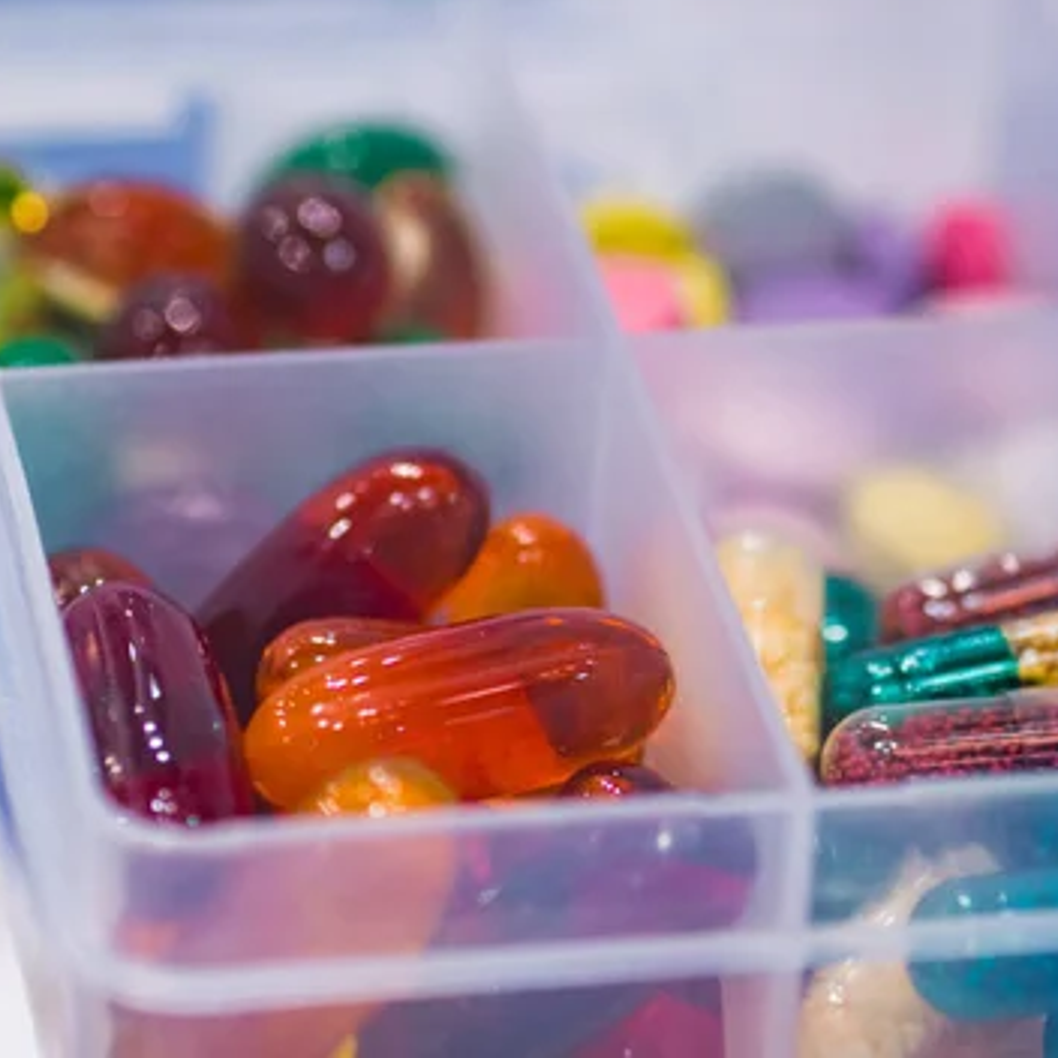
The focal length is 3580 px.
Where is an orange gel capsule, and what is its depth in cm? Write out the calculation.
Position in the image: (470, 704)
Edge pixels: (244, 740), (671, 674)
Apparent span = √((671 − 244)² + (740 − 674)²) = 432 px
Real span ≈ 2.4 cm
Distance = focal length × real span / apparent span = 3580 × 2.4 / 432 = 19.9 cm
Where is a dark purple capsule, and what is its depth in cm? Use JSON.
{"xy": [1053, 587], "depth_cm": 21.6}
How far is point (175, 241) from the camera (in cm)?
25.6
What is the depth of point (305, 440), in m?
0.23
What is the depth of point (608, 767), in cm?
19.9
